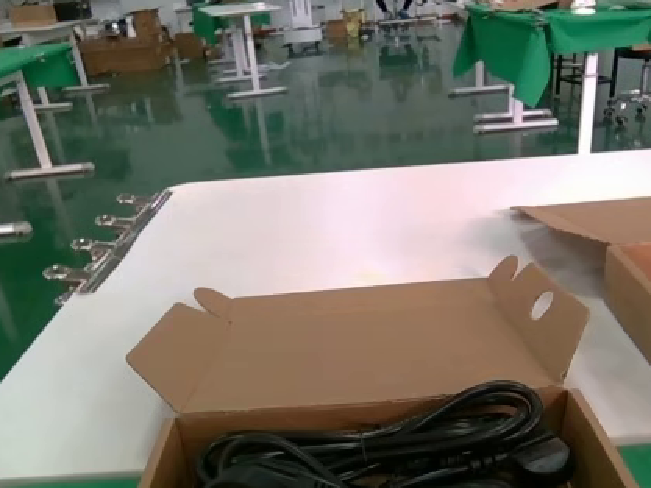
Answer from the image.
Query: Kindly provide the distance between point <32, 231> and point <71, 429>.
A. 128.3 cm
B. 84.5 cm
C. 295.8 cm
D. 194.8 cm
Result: C
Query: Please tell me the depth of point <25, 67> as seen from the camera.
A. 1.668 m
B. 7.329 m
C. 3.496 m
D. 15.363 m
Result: C
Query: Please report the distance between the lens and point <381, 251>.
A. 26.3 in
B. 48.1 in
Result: A
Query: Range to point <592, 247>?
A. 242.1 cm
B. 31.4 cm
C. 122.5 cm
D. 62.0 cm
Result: D
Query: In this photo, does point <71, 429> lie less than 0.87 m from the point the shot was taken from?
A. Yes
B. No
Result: A
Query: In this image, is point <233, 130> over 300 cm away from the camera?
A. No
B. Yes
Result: B
